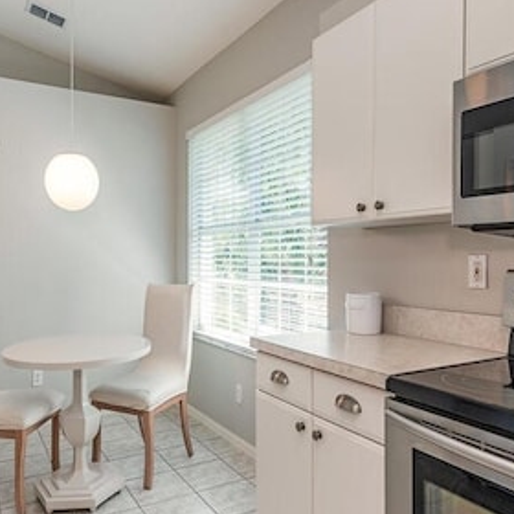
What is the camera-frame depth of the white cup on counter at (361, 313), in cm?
203.7
